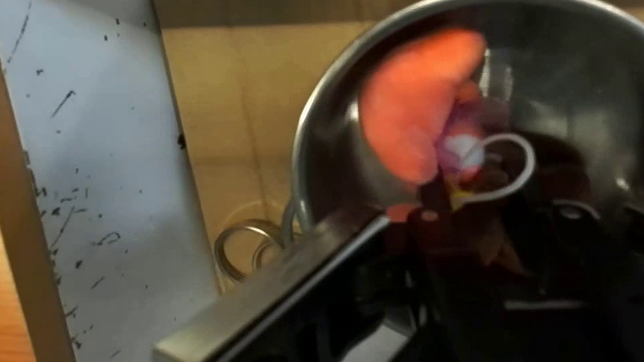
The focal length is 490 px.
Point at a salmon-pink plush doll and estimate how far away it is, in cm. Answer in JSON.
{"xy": [419, 100], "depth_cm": 15.6}
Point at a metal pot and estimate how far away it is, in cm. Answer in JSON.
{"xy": [592, 78], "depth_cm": 16.7}
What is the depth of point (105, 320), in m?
0.171
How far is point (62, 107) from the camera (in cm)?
15.5
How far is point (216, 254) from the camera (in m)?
0.227
